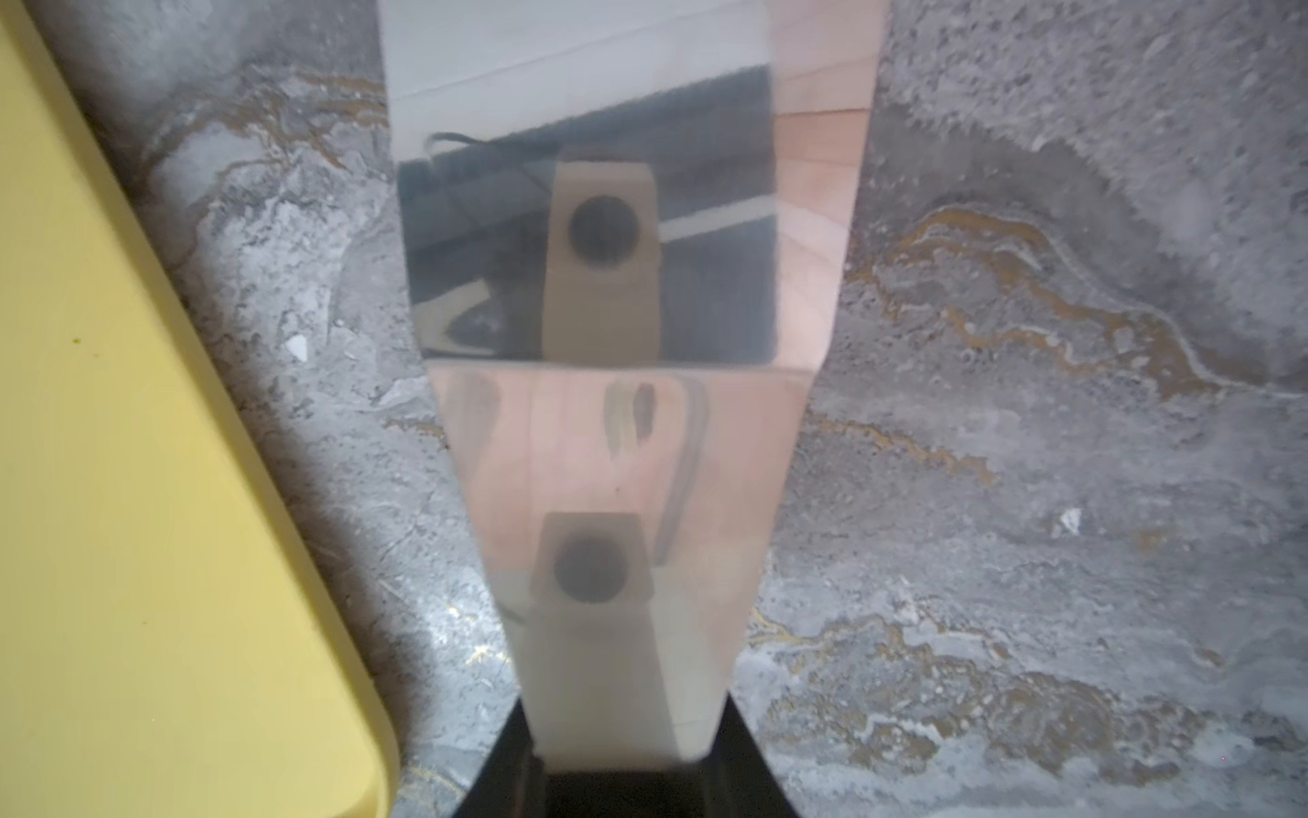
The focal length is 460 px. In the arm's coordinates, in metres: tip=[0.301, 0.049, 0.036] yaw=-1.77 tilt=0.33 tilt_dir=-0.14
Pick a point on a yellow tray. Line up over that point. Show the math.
Yellow tray: at (188, 697)
Where the gripper would land: (633, 589)
Error right in the picture ≈ -0.123 m
Error up in the picture ≈ -0.030 m
Picture right, in the arm's axes = (cos(yaw), sin(yaw)) = (cos(-1.77), sin(-1.77)) = (-0.198, -0.980)
Picture up, in the arm's axes = (-sin(yaw), cos(yaw)) = (0.980, -0.198)
Move = error right × picture right + error up × picture up = -0.123 × (-0.198, -0.980) + (-0.030) × (0.980, -0.198) = (-0.005, 0.126) m
Target = tip + move = (0.301, 0.049) + (-0.005, 0.126) = (0.296, 0.175) m
Length of the move = √((-0.005)² + 0.126²) = 0.126 m
Lined up to begin with (within 0.02 m)? 0.126 ≥ 0.02, so no
